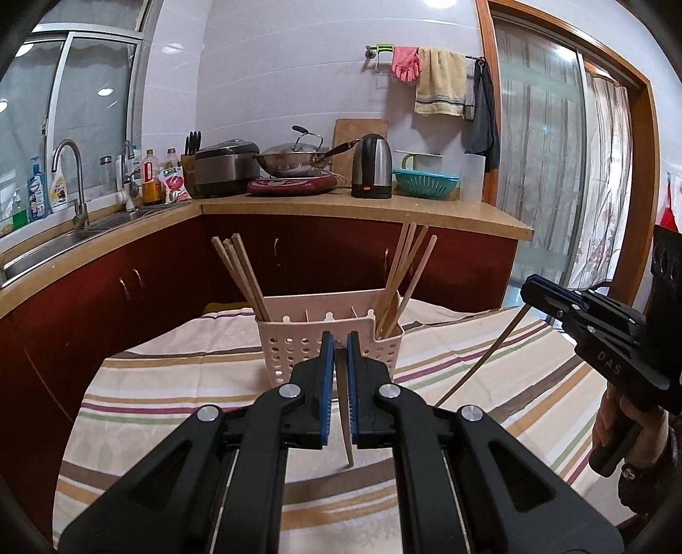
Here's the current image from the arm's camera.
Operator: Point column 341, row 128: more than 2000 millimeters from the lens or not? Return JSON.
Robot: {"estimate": false}
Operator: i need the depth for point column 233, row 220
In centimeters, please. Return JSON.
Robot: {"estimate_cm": 86.1}
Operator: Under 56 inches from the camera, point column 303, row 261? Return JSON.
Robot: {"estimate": true}
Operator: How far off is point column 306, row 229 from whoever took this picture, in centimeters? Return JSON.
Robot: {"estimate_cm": 80.6}
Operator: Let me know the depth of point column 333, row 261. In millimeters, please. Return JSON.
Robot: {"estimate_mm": 824}
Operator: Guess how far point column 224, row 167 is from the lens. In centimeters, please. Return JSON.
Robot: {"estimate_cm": 93.3}
